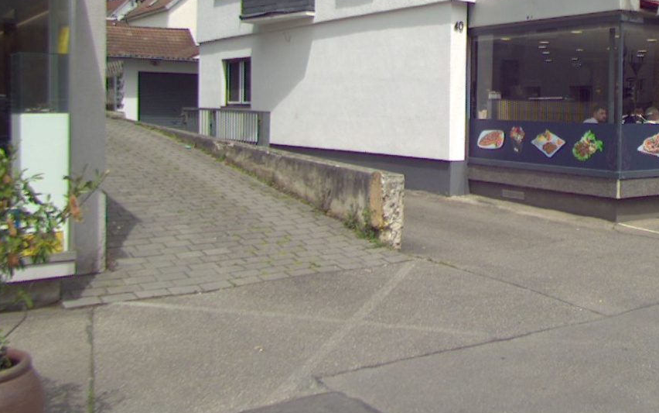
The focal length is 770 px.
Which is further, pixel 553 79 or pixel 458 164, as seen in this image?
pixel 553 79

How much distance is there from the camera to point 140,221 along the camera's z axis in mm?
7720

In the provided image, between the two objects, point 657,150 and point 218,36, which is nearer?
point 657,150

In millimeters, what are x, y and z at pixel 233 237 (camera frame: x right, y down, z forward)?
(-855, 264, 7384)

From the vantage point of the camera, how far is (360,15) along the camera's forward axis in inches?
546

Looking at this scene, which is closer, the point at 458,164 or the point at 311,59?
the point at 458,164

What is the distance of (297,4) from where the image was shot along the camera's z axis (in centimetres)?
1756

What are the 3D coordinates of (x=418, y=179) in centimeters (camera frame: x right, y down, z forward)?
(148, -43, 1273)

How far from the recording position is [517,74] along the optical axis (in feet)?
57.8

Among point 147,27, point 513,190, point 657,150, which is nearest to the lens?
point 657,150

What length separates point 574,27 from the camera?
394 inches

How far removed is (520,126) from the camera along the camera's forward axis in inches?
434

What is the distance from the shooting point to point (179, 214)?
806 cm

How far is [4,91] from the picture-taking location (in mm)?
22995

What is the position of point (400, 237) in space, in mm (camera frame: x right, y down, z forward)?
(704, 292, 7623)

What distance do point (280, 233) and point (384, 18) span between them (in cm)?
667

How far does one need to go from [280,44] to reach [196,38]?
4734 mm

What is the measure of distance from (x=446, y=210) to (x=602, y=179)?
2.14 m

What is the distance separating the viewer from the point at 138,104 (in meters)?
27.5

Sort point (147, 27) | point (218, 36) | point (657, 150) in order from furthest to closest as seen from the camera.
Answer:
point (147, 27) > point (218, 36) > point (657, 150)

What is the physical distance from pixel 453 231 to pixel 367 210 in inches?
64.5

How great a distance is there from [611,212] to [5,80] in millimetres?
18589

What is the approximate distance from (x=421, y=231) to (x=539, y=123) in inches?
117
